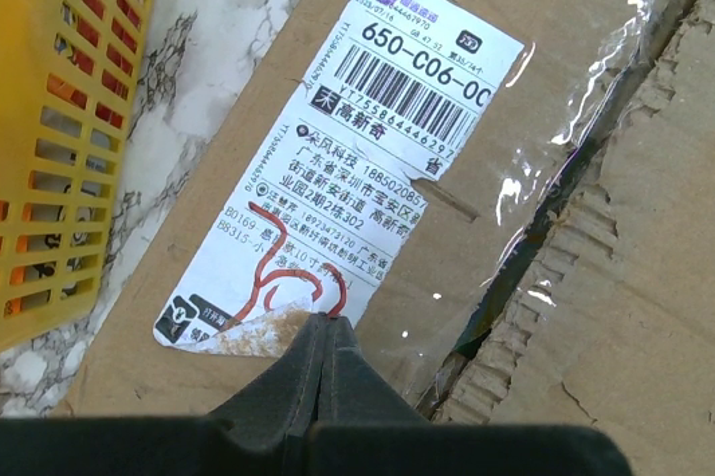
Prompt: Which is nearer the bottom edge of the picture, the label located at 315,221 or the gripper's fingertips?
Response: the gripper's fingertips

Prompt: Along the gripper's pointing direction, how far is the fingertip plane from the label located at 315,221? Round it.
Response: 1 inch

